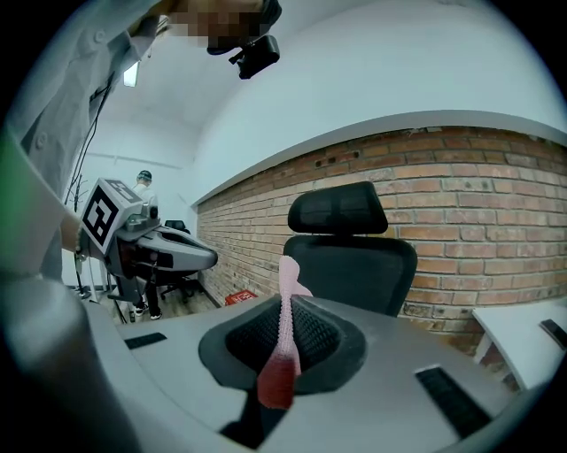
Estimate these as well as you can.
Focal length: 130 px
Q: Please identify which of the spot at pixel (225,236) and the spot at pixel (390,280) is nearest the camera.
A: The closer one is the spot at pixel (390,280).
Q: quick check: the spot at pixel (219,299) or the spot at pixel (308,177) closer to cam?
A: The nearer one is the spot at pixel (308,177).
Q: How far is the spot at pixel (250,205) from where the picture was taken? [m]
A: The depth is 1.059 meters.
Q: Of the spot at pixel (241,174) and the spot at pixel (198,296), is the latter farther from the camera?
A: Yes.
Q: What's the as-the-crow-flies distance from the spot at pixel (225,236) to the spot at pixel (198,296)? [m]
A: Looks like 1.244 meters.
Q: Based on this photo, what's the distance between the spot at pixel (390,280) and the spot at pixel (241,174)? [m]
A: Around 1.072 meters.
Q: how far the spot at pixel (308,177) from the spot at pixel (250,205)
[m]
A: About 0.553 meters, straight-line.
